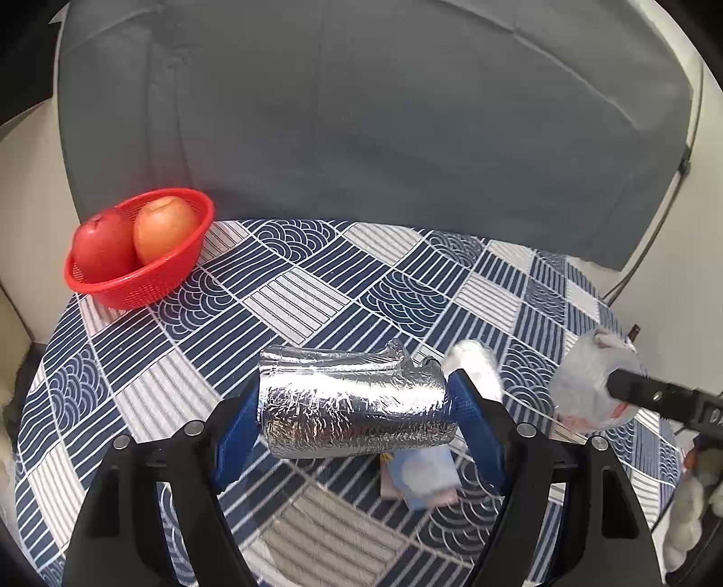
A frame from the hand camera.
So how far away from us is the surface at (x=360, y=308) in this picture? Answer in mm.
260
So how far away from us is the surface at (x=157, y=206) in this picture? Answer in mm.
203
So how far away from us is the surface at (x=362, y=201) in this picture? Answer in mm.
329
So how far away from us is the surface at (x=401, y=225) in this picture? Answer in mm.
363
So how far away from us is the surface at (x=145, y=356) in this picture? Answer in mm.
178
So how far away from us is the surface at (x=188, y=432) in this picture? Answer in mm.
67
